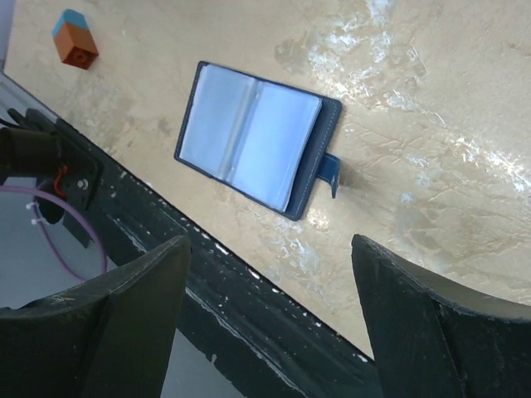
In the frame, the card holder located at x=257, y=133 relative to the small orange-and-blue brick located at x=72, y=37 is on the right.
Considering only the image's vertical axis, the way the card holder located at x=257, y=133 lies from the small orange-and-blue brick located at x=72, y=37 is down.
